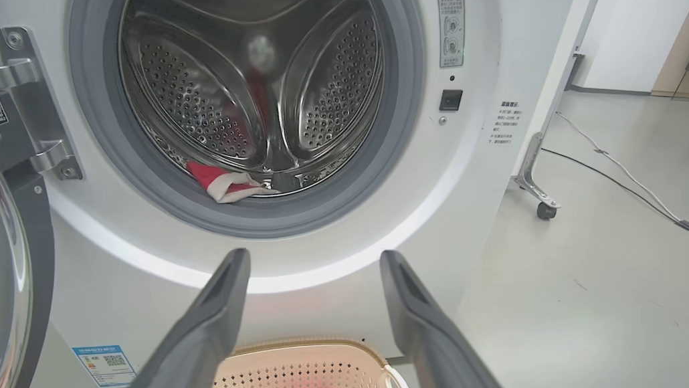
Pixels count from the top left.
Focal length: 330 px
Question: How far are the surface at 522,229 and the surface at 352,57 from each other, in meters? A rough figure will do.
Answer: Around 0.74 metres, point to point.

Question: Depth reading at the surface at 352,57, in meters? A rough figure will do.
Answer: Around 0.61 metres.

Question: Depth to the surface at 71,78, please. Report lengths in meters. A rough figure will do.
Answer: Its depth is about 0.27 metres.

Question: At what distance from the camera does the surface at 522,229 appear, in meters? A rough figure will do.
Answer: The depth is 1.00 metres.

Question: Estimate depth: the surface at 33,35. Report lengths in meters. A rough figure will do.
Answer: About 0.24 metres.

